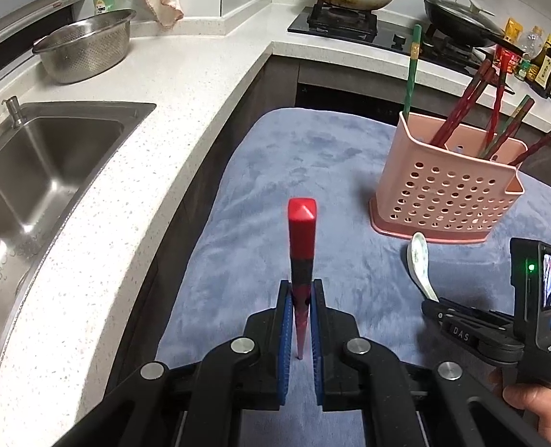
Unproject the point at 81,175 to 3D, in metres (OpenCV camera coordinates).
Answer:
(-0.426, -0.099, 0.537)

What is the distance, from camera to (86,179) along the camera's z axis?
0.324 meters

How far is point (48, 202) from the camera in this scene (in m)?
0.537

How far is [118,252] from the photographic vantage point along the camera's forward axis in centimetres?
26.6

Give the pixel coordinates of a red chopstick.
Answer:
(301,236)

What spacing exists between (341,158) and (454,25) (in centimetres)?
74.2

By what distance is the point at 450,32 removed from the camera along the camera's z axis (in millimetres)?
707

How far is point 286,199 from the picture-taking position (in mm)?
386

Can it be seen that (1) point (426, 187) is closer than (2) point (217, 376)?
No

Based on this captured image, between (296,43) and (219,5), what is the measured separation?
0.232 m

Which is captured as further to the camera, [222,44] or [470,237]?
[222,44]

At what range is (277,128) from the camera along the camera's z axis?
19.84 inches

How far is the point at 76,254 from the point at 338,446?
12.31 inches

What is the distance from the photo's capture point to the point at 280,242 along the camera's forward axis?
13.61 inches

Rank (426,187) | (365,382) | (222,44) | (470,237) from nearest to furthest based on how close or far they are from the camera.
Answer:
1. (365,382)
2. (426,187)
3. (470,237)
4. (222,44)

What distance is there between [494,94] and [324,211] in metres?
0.723

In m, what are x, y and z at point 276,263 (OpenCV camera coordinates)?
(0.001, 0.044, 0.328)

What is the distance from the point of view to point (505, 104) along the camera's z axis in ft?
2.018
